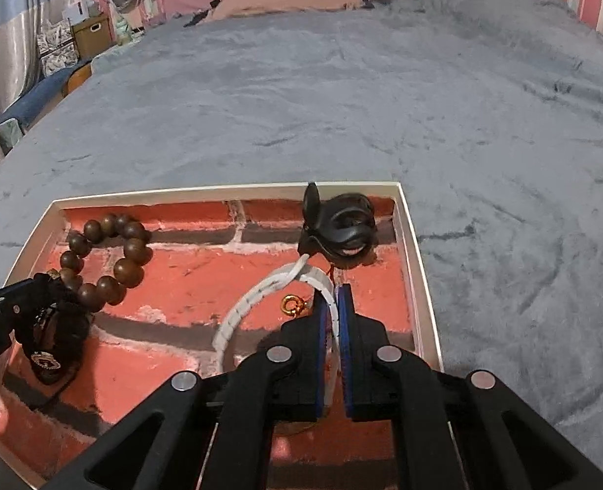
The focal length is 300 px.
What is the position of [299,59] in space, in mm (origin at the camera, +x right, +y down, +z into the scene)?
(-10, -332, 475)

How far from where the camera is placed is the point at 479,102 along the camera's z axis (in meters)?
0.347

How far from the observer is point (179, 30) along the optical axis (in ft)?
2.960

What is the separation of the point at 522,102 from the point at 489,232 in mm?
315

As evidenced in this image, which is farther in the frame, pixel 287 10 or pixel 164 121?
pixel 287 10

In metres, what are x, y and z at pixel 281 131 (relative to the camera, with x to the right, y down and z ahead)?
(-0.023, -0.123, 0.314)

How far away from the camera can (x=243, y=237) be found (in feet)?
0.735

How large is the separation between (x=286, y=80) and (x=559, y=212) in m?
0.401

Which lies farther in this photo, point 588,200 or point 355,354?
point 588,200

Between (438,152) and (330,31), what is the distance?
0.562 metres

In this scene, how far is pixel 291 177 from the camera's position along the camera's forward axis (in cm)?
26.3

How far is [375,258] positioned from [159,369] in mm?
159

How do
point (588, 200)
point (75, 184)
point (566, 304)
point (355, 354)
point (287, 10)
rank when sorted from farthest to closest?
point (287, 10), point (75, 184), point (588, 200), point (566, 304), point (355, 354)

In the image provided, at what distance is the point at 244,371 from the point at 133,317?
15.8cm

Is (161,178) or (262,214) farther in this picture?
(161,178)

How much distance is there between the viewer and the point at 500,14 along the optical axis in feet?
1.755

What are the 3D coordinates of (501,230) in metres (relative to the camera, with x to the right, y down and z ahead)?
(0.160, -0.009, 0.206)

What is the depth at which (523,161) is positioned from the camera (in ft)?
0.839

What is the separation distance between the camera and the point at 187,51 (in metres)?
0.624

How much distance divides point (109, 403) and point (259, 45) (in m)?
0.680

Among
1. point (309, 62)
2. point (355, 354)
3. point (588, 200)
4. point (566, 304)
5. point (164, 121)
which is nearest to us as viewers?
point (355, 354)

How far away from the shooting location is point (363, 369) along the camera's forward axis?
7.3 cm

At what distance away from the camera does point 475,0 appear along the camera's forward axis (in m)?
0.681
